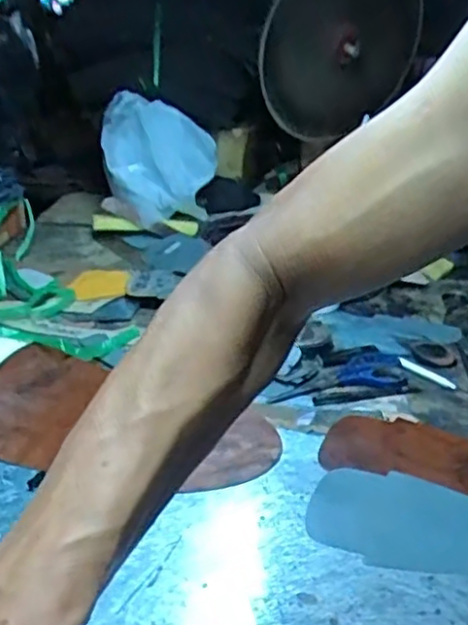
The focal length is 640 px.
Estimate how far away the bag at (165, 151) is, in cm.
121.7
